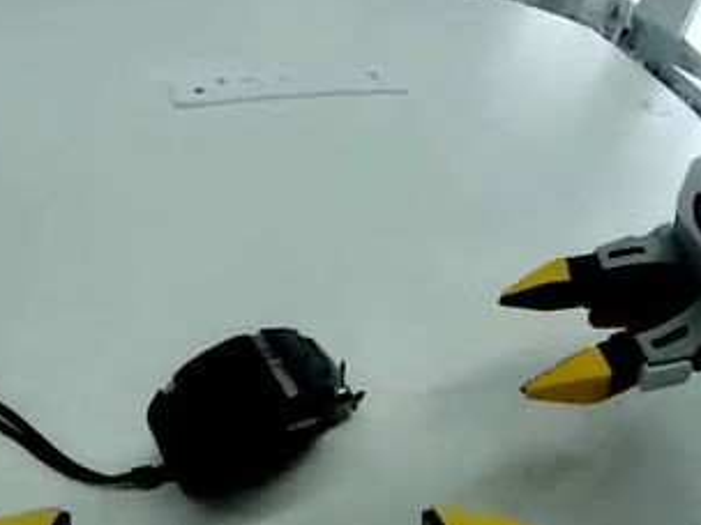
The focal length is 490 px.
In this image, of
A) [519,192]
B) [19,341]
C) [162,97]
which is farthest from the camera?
[519,192]

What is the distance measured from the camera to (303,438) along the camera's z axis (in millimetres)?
243

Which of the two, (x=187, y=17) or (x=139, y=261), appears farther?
(x=187, y=17)

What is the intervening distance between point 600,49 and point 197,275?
1.374 m

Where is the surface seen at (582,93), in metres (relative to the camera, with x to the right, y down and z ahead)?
(0.454, -0.318, 0.820)

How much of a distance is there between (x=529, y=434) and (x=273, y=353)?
0.206 m

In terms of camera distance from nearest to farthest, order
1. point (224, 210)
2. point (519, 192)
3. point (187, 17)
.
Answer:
point (224, 210) → point (519, 192) → point (187, 17)

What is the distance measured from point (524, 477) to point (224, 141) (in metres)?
0.358

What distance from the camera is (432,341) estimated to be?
0.332m

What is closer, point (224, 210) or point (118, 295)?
point (118, 295)

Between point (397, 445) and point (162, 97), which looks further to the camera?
point (162, 97)

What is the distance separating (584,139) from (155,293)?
2.103ft

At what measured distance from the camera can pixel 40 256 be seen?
28.3 centimetres

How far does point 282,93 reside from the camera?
0.492m

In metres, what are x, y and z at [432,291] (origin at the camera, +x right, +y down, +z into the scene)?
(0.062, 0.021, 0.363)

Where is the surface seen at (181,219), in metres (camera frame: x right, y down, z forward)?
(-0.123, -0.032, 0.340)

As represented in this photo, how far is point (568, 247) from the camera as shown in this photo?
457 millimetres

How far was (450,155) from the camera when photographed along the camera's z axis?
0.499 meters

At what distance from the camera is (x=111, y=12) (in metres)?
0.553

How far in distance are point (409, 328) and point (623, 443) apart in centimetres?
20.2

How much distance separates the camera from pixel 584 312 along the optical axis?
40.3cm

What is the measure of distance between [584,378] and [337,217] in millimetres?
225

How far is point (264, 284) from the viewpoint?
1.058 feet
